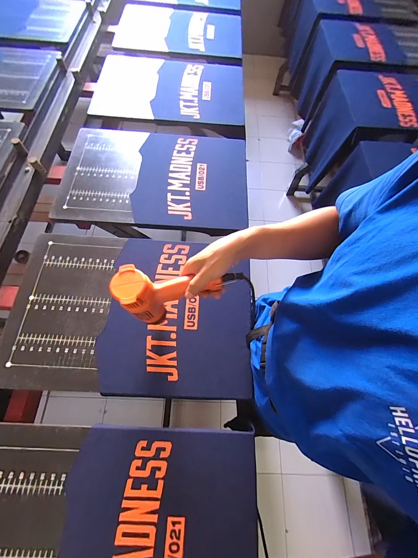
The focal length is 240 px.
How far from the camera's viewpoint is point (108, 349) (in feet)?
1.872

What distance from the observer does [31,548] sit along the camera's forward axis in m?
0.435

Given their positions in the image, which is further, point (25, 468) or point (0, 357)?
point (0, 357)

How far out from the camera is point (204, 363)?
1.897 ft

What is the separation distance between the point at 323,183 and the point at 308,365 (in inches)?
72.86

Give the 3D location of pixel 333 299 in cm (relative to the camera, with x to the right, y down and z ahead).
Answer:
(15.1, 2.5, 28.9)

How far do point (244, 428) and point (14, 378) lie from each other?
0.611 m

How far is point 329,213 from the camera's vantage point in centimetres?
43.1

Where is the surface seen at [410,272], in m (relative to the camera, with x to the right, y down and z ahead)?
(0.185, -0.006, 0.221)

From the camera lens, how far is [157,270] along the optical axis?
2.185ft

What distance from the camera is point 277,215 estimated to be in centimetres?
221.5

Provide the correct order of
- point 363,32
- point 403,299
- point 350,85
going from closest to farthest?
point 403,299, point 350,85, point 363,32

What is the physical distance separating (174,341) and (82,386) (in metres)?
0.223

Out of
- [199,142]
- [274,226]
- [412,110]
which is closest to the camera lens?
[274,226]

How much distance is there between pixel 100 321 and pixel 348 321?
0.541 m

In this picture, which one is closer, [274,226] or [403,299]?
[403,299]

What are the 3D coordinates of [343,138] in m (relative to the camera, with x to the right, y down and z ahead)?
(0.831, -0.868, 1.476)

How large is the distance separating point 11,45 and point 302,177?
180.2 centimetres

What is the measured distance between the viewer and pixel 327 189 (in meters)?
1.213

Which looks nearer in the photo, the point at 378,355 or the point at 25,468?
the point at 378,355

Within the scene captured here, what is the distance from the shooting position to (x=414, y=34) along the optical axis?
1.376 m

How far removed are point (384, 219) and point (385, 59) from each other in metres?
1.658

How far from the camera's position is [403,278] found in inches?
8.81
